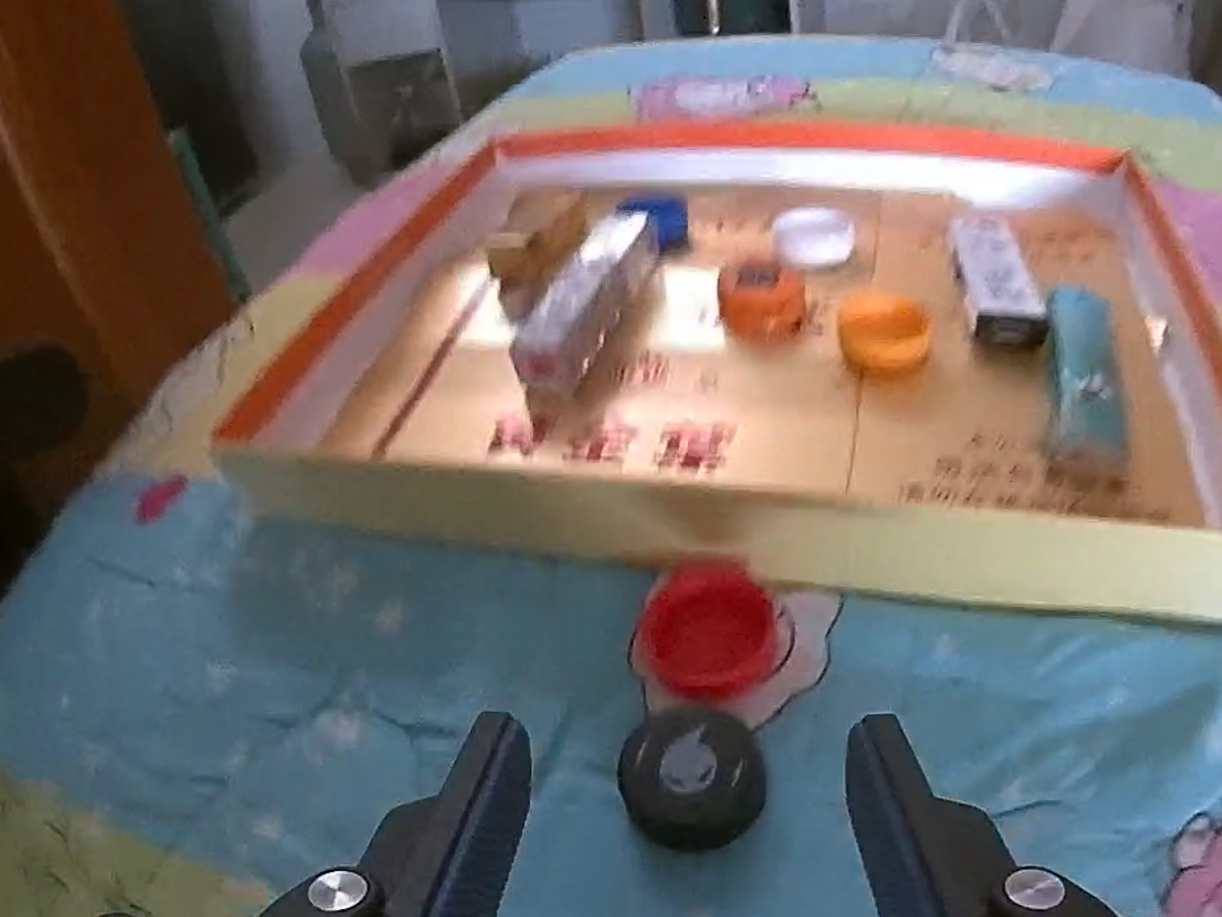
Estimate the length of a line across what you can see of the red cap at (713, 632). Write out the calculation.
Physical size ≈ 3.1 cm
Opposite edges: (639, 632), (776, 632)
Size in the image = 776 − 639 = 137 px
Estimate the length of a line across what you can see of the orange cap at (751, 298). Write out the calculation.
Physical size ≈ 2.9 cm
Opposite edges: (717, 298), (805, 298)
Size in the image = 805 − 717 = 88 px
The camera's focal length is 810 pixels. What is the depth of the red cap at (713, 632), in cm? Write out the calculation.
Distance from the camera = focal length × physical size ÷ size in the image = 810 × 3.1 ÷ 137 = 18.3 cm
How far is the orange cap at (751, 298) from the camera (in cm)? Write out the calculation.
Distance from the camera = focal length × physical size ÷ size in the image = 810 × 2.9 ÷ 88 = 26.7 cm
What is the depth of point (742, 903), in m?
0.146
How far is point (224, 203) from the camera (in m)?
2.320
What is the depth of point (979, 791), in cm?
15.5
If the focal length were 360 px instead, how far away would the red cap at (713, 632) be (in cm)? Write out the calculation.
Distance from the camera = focal length × physical size ÷ size in the image = 360 × 3.1 ÷ 137 = 8.1 cm
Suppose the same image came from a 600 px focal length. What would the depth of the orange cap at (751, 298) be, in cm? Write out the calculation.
Distance from the camera = focal length × physical size ÷ size in the image = 600 × 2.9 ÷ 88 = 19.8 cm
